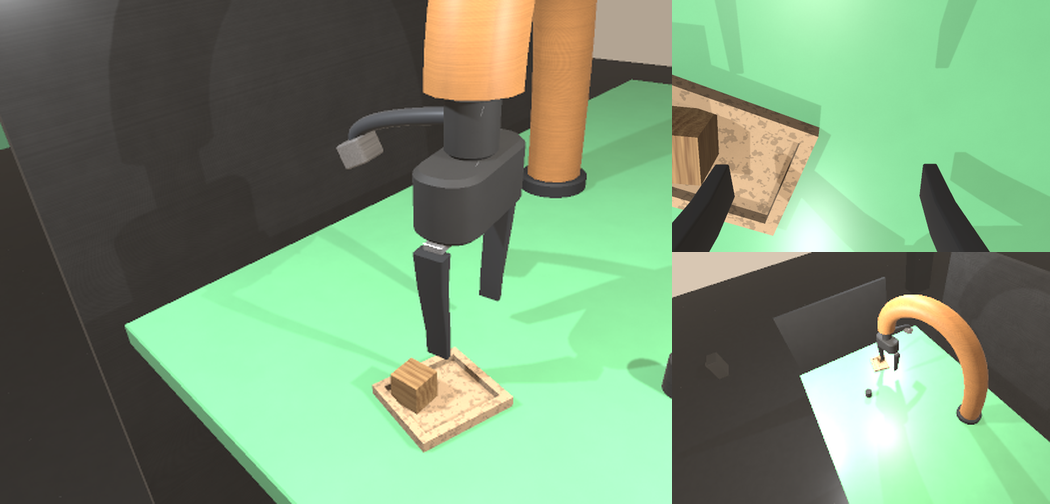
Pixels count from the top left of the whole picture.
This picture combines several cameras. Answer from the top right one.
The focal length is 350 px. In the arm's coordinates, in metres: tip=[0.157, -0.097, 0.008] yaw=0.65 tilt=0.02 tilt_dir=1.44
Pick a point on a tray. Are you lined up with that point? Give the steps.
Tray: pixel (745, 145)
Spot straight below the gripper: (829, 139)
Gap right in the picture ~ -0.047 m
Gap up in the picture ~ -0.002 m
Picture right, in the arm's axes = (cos(yaw), sin(yaw)) = (cos(0.65), sin(0.65)) = (0.796, 0.605)
Picture up, in the arm's axes = (-sin(yaw), cos(yaw)) = (-0.605, 0.796)
Move = gap right * picture right + gap up * picture up = -0.047 * (0.796, 0.605) + (-0.002) * (-0.605, 0.796) = (-0.036, -0.030) m
Goal = tip + move = (0.157, -0.097) + (-0.036, -0.030) = (0.121, -0.127) m
Length of the move = sqrt((-0.036)**2 + (-0.030)**2) = 0.047 m
Lined up (within 0.02 m)? 0.047 >= 0.02, so no
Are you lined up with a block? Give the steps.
Block: pixel (681, 145)
Spot straight below the gripper: (829, 139)
Gap right in the picture ~ -0.068 m
Gap up in the picture ~ 0.016 m
Picture right, in the arm's axes = (cos(yaw), sin(yaw)) = (cos(0.65), sin(0.65)) = (0.796, 0.605)
Picture up, in the arm's axes = (-sin(yaw), cos(yaw)) = (-0.605, 0.796)
Move = gap right * picture right + gap up * picture up = -0.068 * (0.796, 0.605) + 0.016 * (-0.605, 0.796) = (-0.064, -0.028) m
Goal = tip + move = (0.157, -0.097) + (-0.064, -0.028) = (0.093, -0.125) m
Length of the move = sqrt((-0.064)**2 + (-0.028)**2) = 0.070 m
Lined up (within 0.02 m)? 0.070 >= 0.02, so no
